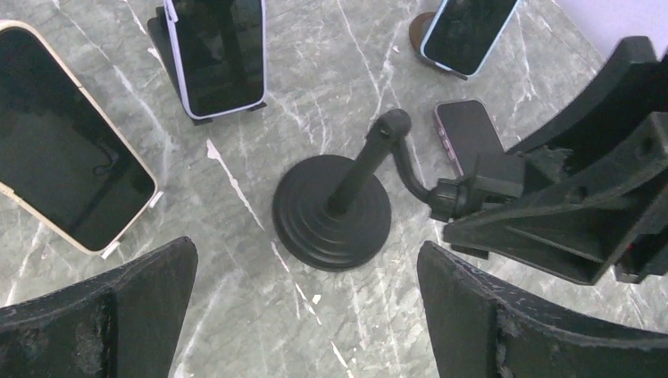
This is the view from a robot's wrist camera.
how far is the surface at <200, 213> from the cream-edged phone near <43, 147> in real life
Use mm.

Approximately 129 millimetres

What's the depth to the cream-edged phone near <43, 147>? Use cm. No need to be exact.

Approximately 22 centimetres

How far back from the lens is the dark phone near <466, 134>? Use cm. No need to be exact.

Approximately 45 centimetres

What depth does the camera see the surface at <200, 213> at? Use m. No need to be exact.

Approximately 0.33 metres

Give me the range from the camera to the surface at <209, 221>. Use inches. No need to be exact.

Approximately 13 inches

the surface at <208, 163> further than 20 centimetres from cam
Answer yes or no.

Yes

